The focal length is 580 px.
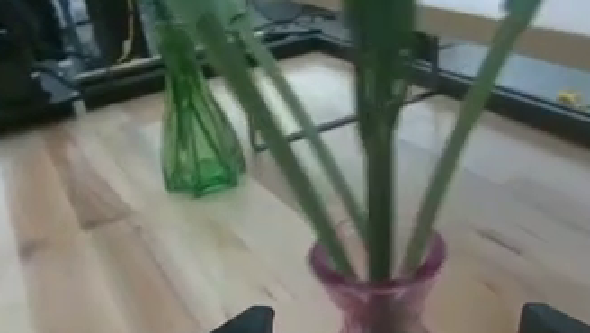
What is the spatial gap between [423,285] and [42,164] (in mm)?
490

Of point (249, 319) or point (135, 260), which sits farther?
point (135, 260)

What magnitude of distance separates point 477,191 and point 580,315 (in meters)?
0.140

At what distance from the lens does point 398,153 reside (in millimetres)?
477

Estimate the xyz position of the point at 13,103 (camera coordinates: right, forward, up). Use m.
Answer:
(-0.300, 0.660, 0.065)

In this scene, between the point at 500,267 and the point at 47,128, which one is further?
the point at 47,128

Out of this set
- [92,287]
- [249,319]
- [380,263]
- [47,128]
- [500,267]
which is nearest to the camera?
[249,319]

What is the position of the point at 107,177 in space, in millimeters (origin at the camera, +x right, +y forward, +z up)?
(-159, 513, -10)

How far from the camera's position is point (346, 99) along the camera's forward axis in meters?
0.614

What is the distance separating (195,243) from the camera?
39.3 centimetres

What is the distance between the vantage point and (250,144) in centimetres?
52.8

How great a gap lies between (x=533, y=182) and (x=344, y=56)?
1.288 ft

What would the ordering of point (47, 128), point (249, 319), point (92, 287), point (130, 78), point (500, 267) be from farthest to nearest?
point (130, 78)
point (47, 128)
point (92, 287)
point (500, 267)
point (249, 319)

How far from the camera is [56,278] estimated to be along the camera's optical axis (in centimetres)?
37.7

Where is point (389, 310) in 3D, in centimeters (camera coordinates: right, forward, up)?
(2.5, 15.0, -3.8)

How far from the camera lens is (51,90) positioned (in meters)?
0.683

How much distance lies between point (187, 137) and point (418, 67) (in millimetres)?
286

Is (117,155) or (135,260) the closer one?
(135,260)

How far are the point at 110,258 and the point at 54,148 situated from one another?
0.244 meters

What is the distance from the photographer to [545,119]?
48.4 centimetres

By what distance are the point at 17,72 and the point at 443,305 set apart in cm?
53.9

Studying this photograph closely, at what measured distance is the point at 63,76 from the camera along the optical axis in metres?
0.713

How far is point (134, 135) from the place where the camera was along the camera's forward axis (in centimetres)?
59.8
